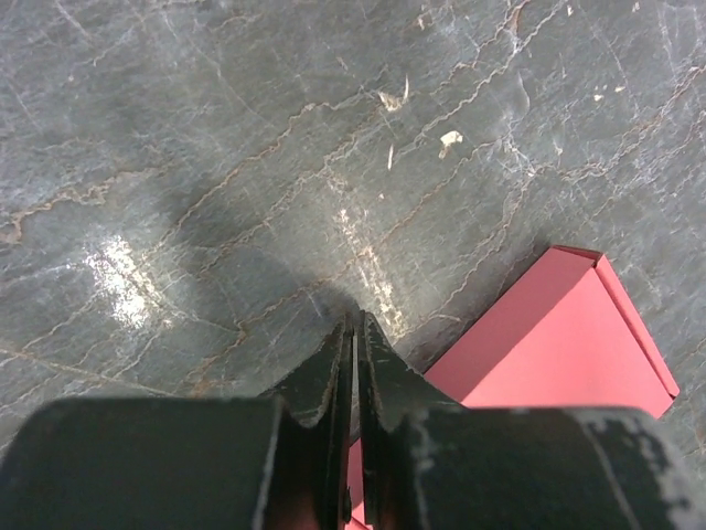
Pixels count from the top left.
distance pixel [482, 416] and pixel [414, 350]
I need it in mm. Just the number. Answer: 128
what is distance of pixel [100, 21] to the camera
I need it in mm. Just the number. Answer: 111
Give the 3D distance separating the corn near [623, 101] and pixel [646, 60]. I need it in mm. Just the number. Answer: not found
